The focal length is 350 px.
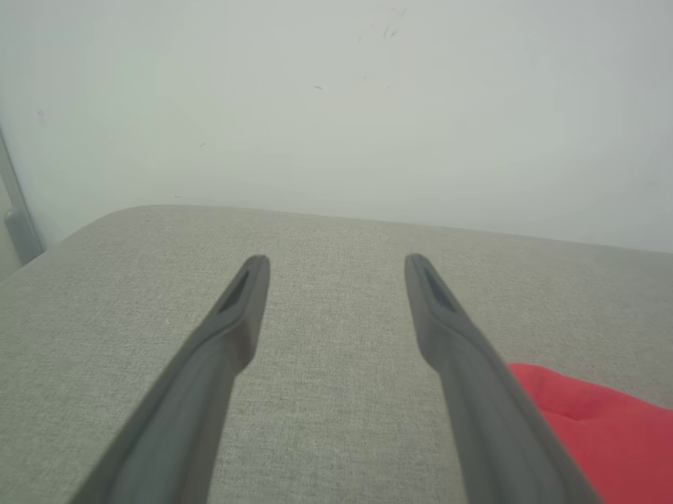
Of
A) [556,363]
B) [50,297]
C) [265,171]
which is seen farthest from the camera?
[265,171]

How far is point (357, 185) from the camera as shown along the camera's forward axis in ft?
2.099

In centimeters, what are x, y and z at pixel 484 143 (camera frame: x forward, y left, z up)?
(58.5, -25.9, 19.1)

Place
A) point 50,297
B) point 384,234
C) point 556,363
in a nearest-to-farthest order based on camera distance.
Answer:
point 556,363 < point 50,297 < point 384,234

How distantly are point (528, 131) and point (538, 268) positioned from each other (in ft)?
0.975

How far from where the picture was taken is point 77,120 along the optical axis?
2.061 feet

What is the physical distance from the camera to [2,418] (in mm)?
215

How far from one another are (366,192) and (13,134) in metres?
0.695

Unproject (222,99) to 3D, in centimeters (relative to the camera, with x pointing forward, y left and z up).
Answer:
(58.5, 19.5, 26.4)

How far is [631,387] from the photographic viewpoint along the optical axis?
0.256 meters

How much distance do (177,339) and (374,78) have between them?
483mm

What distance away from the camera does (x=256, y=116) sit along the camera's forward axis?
1.950 feet

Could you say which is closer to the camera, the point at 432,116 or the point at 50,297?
the point at 50,297

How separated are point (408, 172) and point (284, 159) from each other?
0.745 ft

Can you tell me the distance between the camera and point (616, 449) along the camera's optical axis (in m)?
0.196

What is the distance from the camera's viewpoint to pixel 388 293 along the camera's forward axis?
33.9 centimetres

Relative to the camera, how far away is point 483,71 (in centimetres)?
52.9

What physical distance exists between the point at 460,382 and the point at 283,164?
60.8 cm

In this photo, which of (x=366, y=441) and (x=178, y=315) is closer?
(x=366, y=441)

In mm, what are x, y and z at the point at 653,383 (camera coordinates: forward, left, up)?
(260, -255, -107)

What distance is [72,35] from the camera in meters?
0.552

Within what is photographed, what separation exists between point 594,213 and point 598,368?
19.32 inches

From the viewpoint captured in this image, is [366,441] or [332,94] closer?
[366,441]
